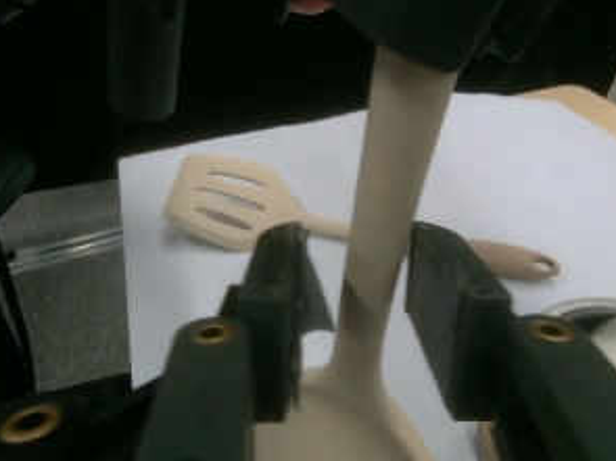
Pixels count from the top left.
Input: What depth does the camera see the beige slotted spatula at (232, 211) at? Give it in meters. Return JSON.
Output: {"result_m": 0.387}
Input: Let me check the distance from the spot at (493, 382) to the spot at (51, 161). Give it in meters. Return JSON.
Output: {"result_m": 1.351}
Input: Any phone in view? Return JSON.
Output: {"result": false}
